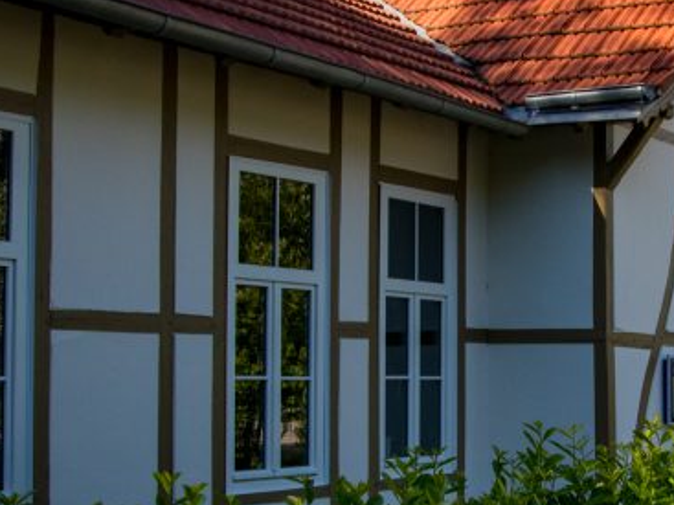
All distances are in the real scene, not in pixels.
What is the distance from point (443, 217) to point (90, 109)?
3.74 meters

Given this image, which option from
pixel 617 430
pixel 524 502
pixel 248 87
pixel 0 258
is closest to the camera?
pixel 524 502

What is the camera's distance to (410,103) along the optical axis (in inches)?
415

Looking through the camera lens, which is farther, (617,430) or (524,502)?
(617,430)

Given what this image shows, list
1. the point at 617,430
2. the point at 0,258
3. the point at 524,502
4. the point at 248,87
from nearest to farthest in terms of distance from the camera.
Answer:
1. the point at 524,502
2. the point at 0,258
3. the point at 248,87
4. the point at 617,430

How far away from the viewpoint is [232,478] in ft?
31.3

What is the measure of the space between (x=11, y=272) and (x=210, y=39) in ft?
5.66

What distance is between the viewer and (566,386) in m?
11.7

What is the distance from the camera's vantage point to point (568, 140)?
1192 cm

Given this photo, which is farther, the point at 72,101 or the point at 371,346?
the point at 371,346

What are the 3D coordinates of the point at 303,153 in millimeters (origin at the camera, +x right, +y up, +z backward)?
(-209, 659, -10277)

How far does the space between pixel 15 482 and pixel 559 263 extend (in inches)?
199

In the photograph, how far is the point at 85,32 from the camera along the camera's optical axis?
28.7ft

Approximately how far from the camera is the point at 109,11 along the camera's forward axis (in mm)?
8266

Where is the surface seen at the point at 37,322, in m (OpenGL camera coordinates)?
(-1.55, -0.37, -8.32)

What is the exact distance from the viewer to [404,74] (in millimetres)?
10678

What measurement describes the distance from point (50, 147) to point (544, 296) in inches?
186

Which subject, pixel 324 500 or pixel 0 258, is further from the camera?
pixel 324 500

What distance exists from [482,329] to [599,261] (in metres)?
1.10

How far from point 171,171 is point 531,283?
3.76 m

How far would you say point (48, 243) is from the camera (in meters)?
8.40

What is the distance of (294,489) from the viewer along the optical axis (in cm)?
993

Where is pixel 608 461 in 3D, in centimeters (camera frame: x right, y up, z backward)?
(127, -99, -704)
